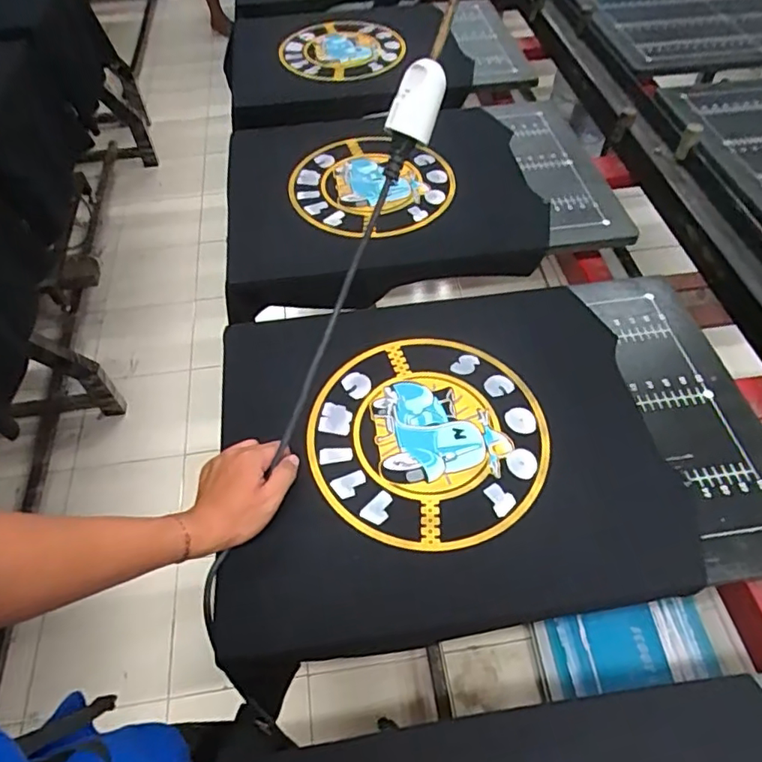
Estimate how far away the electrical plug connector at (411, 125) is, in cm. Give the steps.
Opposite edges: (432, 59), (392, 179)
Physical size ≈ 11.0 cm
Size in pixels = √((432 - 392)² + (179 - 59)²) = 126 px
Focal length ≈ 560 px
Distance = focal length · physical size / size in pixels = 560 · 11.0 / 126 = 48.9 cm
